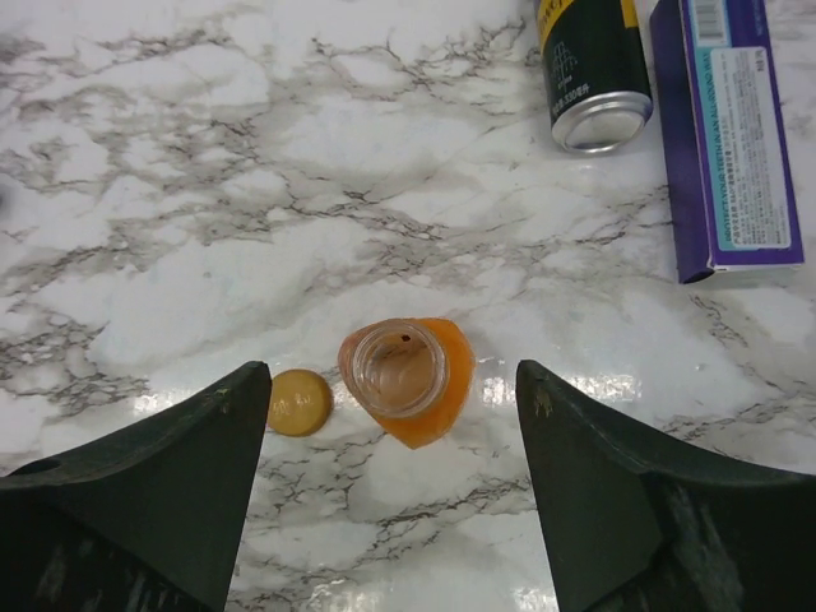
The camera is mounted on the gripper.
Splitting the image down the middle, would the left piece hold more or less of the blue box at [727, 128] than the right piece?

Less

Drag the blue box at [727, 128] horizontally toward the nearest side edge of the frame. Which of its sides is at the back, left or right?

Left

